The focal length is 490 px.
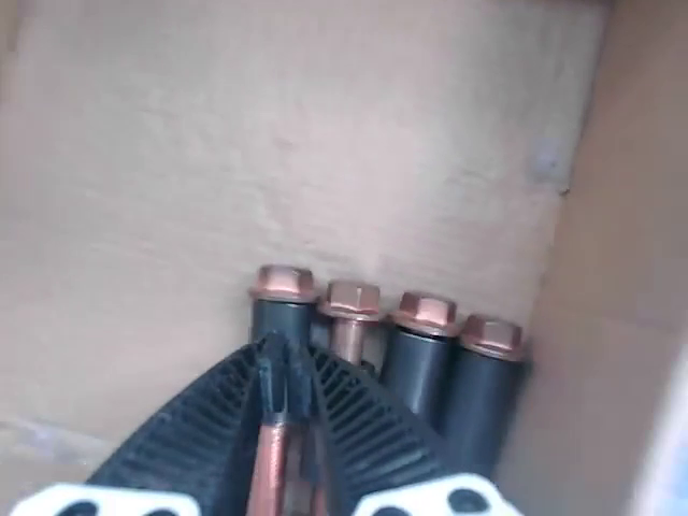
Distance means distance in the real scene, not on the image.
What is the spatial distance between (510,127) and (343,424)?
4.34 inches

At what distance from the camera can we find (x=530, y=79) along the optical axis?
15.6cm

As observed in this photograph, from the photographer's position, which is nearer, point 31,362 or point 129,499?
point 129,499

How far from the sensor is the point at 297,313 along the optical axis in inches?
5.29

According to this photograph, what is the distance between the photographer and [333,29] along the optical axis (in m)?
0.160

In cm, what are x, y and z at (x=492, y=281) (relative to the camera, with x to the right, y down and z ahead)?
(5.0, 0.9, 15.6)

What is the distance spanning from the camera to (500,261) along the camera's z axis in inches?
6.15

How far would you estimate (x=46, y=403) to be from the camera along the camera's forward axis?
0.165 m

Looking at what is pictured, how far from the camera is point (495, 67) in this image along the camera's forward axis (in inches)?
6.17

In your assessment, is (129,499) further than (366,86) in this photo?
No

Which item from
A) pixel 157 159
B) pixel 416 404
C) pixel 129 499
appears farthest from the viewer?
pixel 157 159

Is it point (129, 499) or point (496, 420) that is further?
point (496, 420)

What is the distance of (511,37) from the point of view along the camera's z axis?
156mm

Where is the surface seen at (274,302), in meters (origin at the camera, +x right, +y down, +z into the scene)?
(-0.017, 0.014, 0.134)

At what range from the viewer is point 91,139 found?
0.541 ft

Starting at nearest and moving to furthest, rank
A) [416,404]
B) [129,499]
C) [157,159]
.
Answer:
[129,499], [416,404], [157,159]

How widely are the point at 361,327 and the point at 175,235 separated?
2.88 inches

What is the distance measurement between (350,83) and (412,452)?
0.117 meters

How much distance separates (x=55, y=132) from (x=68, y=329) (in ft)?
0.218

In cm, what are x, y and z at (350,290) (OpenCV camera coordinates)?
(0.4, 1.1, 13.6)

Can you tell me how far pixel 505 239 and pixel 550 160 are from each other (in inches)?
1.12

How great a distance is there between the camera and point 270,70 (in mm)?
162

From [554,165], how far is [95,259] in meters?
0.154
